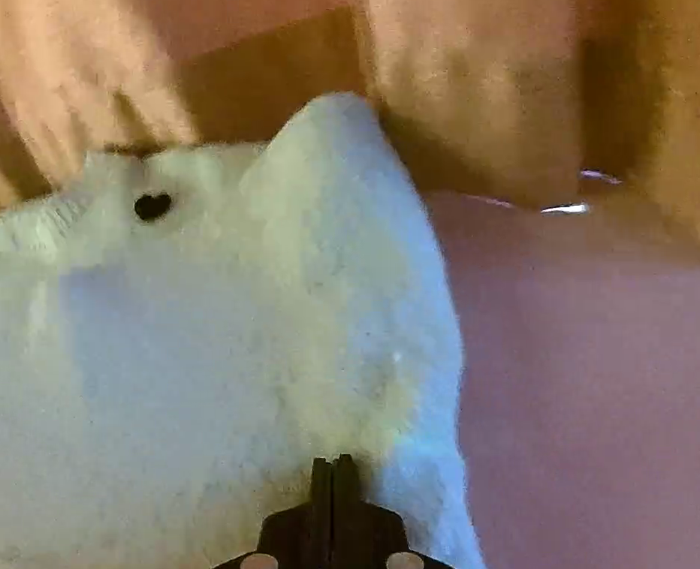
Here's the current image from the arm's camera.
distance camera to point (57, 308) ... 18.1 cm
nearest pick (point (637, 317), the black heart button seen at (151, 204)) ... point (637, 317)
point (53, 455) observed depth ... 13.5 cm
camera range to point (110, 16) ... 18.0 cm
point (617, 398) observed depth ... 13.8 cm
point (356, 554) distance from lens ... 7.6 cm
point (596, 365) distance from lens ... 14.9 cm
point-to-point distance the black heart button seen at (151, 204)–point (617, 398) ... 22.3 cm
